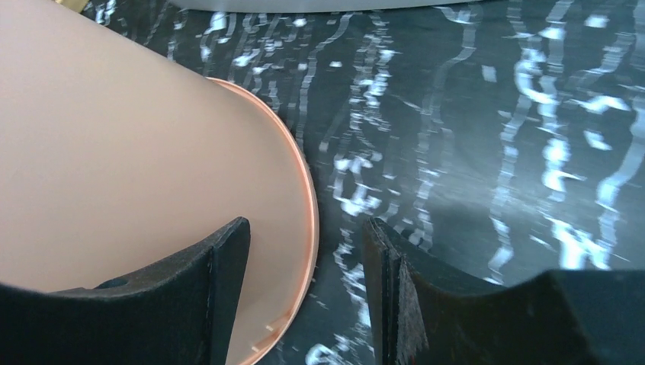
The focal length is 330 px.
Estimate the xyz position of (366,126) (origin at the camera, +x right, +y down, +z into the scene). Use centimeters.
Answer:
(3.0, -3.9, 22.9)

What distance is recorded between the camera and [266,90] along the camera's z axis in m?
0.262

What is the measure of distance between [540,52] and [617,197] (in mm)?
92

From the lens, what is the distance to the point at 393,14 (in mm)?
230

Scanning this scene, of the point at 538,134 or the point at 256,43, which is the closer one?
the point at 538,134

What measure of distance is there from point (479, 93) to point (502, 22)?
0.150ft

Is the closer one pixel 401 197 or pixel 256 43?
pixel 401 197

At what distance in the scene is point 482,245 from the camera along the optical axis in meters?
0.196

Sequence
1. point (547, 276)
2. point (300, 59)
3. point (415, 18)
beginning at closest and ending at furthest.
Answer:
1. point (547, 276)
2. point (415, 18)
3. point (300, 59)

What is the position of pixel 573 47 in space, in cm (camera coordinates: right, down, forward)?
(14.5, -7.8, 18.9)

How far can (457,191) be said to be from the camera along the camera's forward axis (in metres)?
0.204

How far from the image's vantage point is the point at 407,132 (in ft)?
0.718

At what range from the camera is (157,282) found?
2.92 inches

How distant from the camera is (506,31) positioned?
20.2 cm

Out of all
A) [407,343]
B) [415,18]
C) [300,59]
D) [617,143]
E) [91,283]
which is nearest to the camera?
[407,343]

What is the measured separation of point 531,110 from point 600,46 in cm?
4.8

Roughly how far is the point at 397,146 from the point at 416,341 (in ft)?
0.542

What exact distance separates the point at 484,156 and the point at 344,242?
105 millimetres

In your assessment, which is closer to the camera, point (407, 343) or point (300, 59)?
point (407, 343)

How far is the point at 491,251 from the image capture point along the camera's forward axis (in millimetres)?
194

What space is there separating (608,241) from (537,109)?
81mm

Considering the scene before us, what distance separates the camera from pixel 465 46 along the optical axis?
8.28 inches

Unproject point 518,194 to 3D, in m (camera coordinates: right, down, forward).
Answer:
(0.115, 0.007, 0.192)
